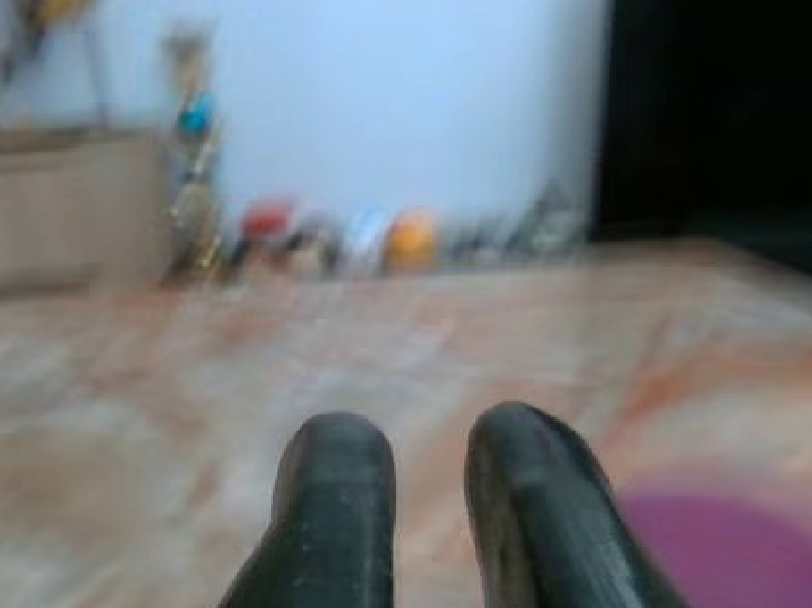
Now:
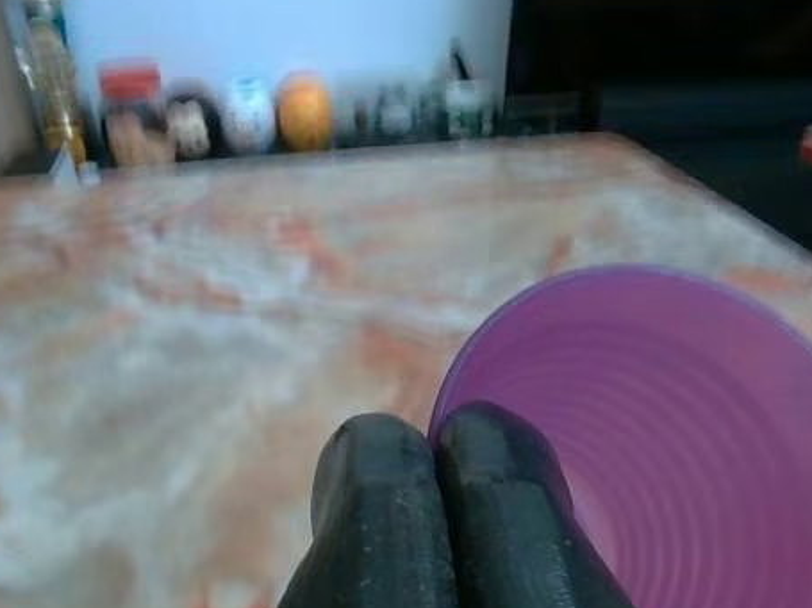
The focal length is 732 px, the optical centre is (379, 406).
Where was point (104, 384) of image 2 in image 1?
[283, 415]
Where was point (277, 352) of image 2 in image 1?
[420, 397]
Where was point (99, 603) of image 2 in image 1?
hidden
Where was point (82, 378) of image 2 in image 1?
[265, 412]
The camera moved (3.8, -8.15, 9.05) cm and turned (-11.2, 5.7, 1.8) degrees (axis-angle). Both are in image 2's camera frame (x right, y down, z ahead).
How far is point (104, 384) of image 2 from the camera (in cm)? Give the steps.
In image 1: (283, 415)
Lens distortion: small
Without the rotation = (283, 415) rotated by (11.2, -5.7, -1.8) degrees = (203, 273)
Shift in y = 273 - 384 = -111 px
Pixels from centre = 273 - 406 = -133 px
Depth = (focal length × move down - pixels from centre × move ahead) / shift = (732 × (-8.15) - (-133) × 9.05) / (-111) = (-5965.8 - (-1203.65)) / (-111) = -4762.15 / (-111) = 42.9 cm
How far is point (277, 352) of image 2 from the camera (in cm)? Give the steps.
In image 1: (420, 397)
Lens distortion: small
Without the rotation = (420, 397) rotated by (11.2, -5.7, -1.8) degrees = (344, 251)
Shift in y = 251 - 352 = -101 px
Pixels from centre = 251 - 406 = -155 px
Depth = (focal length × move down - pixels from centre × move ahead) / shift = (732 × (-8.15) - (-155) × 9.05) / (-101) = (-5965.8 - (-1402.75)) / (-101) = -4563.05 / (-101) = 45.2 cm
